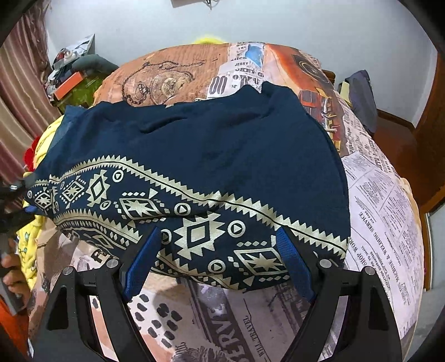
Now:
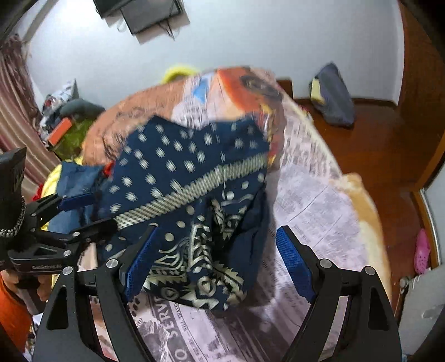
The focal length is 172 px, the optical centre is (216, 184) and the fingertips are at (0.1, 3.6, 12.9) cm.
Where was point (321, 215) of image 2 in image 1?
[397, 211]
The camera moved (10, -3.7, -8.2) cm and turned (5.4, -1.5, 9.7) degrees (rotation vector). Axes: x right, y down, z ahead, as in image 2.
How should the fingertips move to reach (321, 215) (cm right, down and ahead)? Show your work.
Same point in image 1: (397, 211)
Lens distortion: too large to triangulate
Estimated depth ≈ 19.9 cm
Right of the camera ≈ 14.2 cm
Down from the camera ≈ 4.3 cm
Offset = (right, down, depth) - fingertips = (14.2, 4.3, 19.9) - (0.1, 3.6, 12.9) = (14.1, 0.7, 7.0) cm
Between the fingers? no
